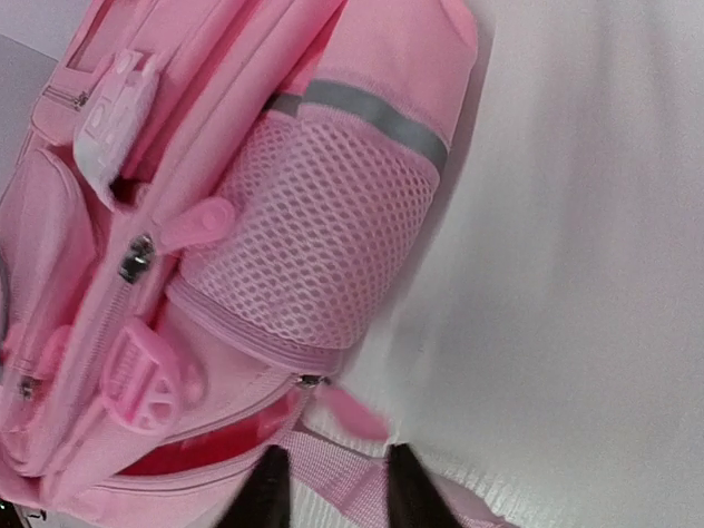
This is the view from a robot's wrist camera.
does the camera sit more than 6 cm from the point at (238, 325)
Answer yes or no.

Yes.

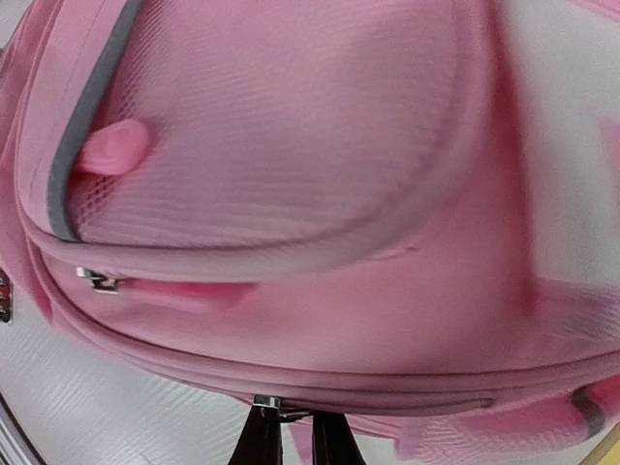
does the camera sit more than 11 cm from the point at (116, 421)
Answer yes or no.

Yes.

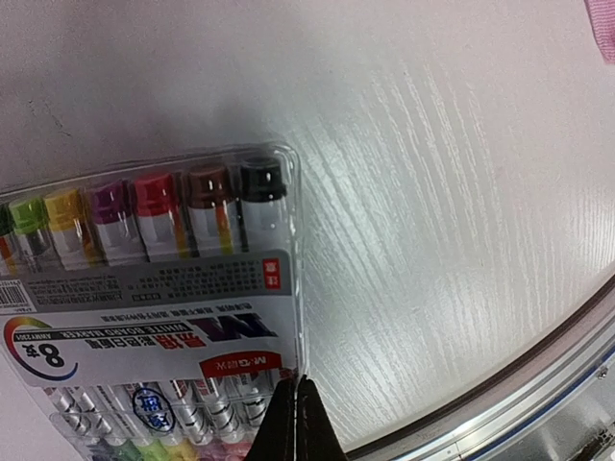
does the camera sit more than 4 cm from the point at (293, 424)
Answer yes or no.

Yes.

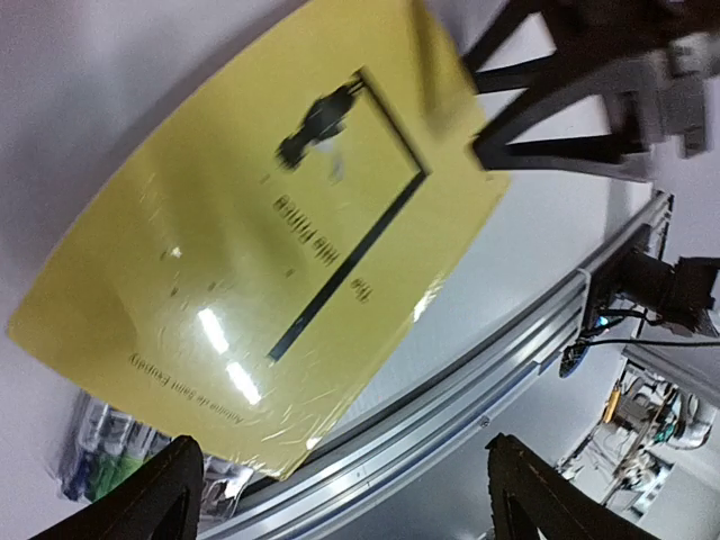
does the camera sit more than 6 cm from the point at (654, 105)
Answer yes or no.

Yes.

